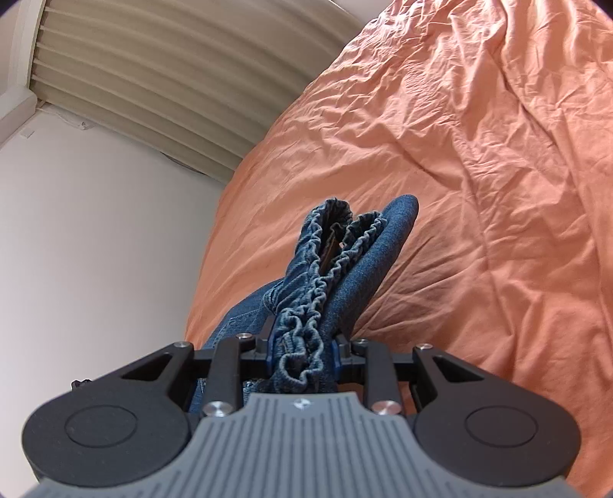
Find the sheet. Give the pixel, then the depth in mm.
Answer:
(478, 153), 253 mm

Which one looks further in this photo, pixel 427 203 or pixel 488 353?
pixel 427 203

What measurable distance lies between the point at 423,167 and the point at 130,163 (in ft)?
6.233

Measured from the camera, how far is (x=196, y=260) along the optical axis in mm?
1571

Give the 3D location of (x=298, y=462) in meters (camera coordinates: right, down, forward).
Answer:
(-0.001, 0.037, 0.041)

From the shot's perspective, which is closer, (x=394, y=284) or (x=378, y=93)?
(x=394, y=284)

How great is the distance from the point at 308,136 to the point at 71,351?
1333 millimetres

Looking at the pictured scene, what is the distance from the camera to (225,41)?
1.158 metres

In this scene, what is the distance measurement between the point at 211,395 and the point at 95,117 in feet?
7.519

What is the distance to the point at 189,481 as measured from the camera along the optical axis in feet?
0.110

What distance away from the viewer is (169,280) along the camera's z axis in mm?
1417

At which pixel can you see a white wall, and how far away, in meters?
[95, 249], 1.226 meters

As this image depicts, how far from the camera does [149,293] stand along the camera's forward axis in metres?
1.317

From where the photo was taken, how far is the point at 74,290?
1.065 m

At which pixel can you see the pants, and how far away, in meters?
(367,268), 0.140 meters

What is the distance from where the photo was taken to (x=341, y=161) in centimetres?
47.7

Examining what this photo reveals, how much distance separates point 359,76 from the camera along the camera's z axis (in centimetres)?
59.6

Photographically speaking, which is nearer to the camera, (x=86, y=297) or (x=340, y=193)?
(x=340, y=193)

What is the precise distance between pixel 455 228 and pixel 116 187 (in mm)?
1823

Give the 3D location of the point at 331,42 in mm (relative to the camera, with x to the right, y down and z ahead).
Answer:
(148, -1094, 1158)

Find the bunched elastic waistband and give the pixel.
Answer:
(326, 261)
